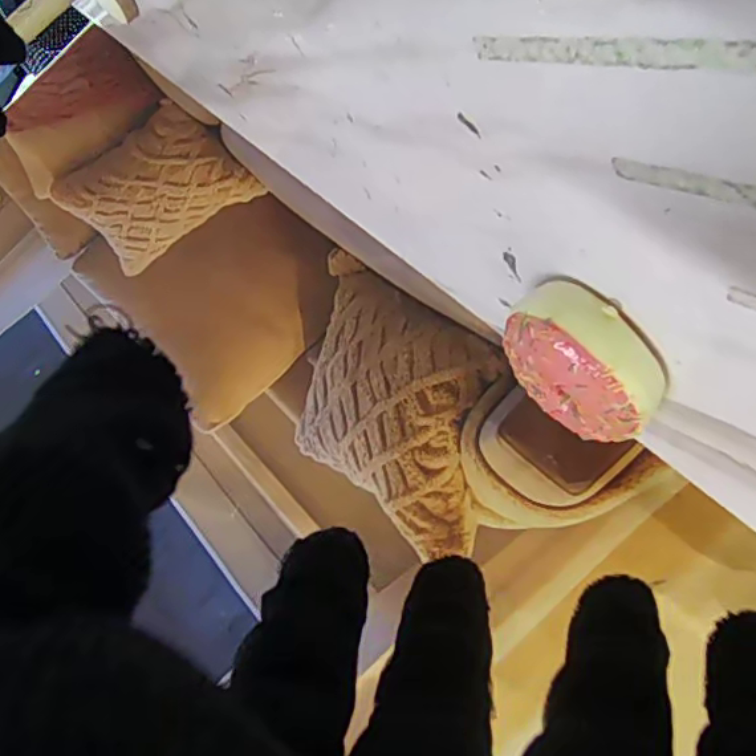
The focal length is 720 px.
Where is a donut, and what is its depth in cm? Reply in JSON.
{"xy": [582, 362], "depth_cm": 30.6}
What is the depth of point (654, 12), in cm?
16.7
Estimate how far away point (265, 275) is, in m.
0.705
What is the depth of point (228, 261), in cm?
73.2
